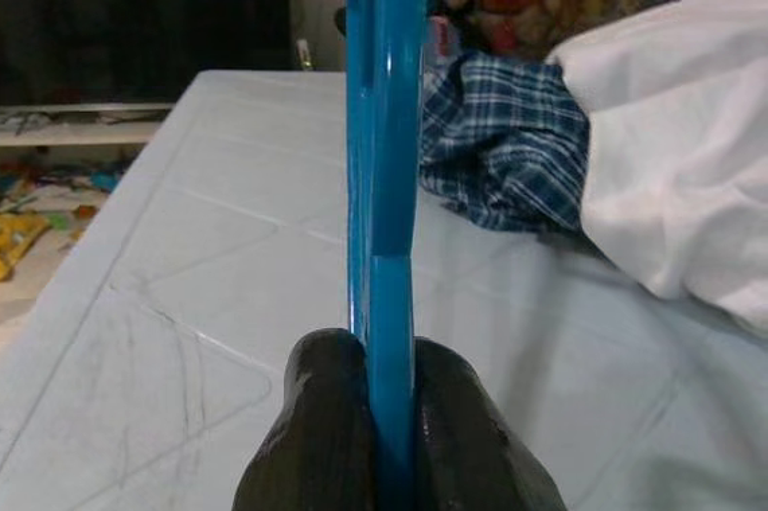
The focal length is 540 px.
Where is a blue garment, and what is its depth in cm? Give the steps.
Position in the image: (503, 124)
Edge pixels: (495, 229), (513, 61)
Span in pixels = √((513 - 495)² + (229 - 61)²) = 169 px
Real span ≈ 10.4 cm
Depth = focal length × real span / span in pixels = 540 × 10.4 / 169 = 33.2 cm
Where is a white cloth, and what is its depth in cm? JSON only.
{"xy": [667, 81], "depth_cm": 28.3}
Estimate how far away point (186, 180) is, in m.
0.421
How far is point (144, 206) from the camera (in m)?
0.381
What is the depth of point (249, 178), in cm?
42.7
